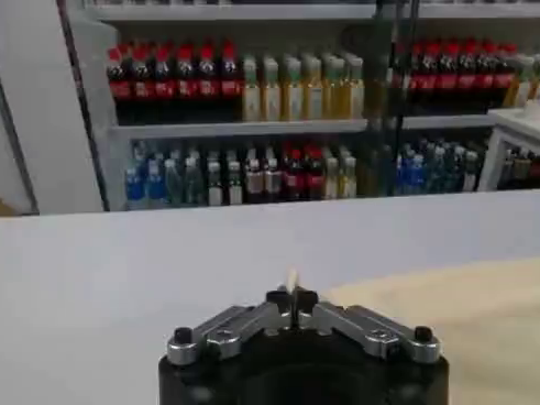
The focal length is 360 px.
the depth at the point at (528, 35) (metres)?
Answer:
1.53 metres.
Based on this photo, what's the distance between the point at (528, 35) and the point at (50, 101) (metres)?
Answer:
2.16 metres.
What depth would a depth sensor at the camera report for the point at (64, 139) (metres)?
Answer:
1.80 metres.
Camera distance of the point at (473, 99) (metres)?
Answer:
1.33 metres.
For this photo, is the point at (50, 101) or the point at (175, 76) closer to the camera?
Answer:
The point at (175, 76).
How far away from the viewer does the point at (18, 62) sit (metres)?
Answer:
1.63 metres.
